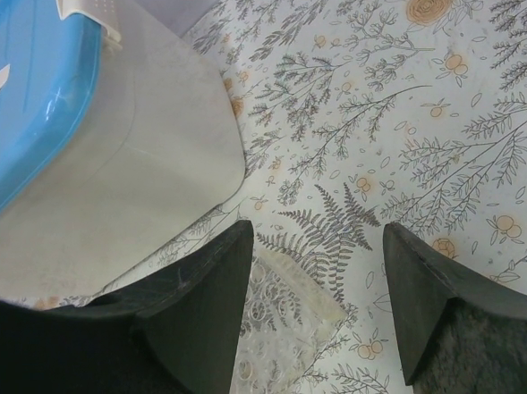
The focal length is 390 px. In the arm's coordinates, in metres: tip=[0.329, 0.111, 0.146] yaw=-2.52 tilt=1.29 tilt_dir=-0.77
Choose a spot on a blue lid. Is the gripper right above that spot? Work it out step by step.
Blue lid: at (21, 129)
Spot straight below the gripper: (432, 272)
Offset right in the image ≈ -0.176 m
Offset up in the image ≈ 0.076 m
Image right, in the arm's axes = (cos(yaw), sin(yaw)) = (cos(-2.52), sin(-2.52)) = (-0.813, -0.582)
Image up, in the arm's axes = (-sin(yaw), cos(yaw)) = (0.582, -0.813)
Move = offset right * image right + offset up * image up = -0.176 * (-0.813, -0.582) + 0.076 * (0.582, -0.813) = (0.187, 0.041) m
Goal = tip + move = (0.329, 0.111) + (0.187, 0.041) = (0.516, 0.152) m
Length of the move = sqrt(0.187^2 + 0.041^2) = 0.191 m
Lined up (within 0.02 m)? 0.191 >= 0.02, so no
